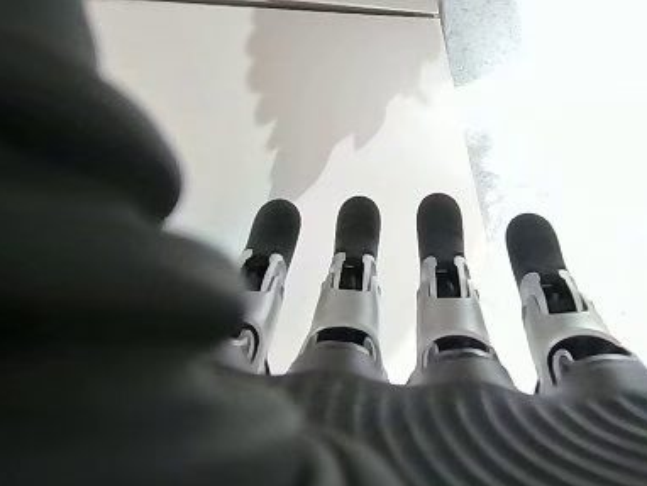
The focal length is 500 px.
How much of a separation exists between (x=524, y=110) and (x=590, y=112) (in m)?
0.061

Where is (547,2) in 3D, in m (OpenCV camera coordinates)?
(0.207, -0.222, 0.447)

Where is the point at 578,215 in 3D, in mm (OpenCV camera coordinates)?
(262, -28, 506)

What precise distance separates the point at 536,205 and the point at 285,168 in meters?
0.395

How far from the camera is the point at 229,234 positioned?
0.538 ft

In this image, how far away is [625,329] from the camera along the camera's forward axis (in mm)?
527

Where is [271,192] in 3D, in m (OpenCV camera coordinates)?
(-0.019, -0.019, 0.187)

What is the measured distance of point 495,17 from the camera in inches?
18.24

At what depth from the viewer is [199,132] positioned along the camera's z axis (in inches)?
6.14

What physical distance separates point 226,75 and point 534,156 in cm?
41.1

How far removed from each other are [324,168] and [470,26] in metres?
0.335

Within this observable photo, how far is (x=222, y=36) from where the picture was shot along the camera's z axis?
17.1 cm

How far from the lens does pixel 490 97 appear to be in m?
0.489

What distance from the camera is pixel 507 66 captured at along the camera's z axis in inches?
18.73

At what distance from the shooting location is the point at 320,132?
22.4 cm

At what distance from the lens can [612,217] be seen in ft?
1.631

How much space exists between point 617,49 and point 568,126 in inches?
3.09

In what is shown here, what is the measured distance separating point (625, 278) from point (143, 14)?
0.529 meters
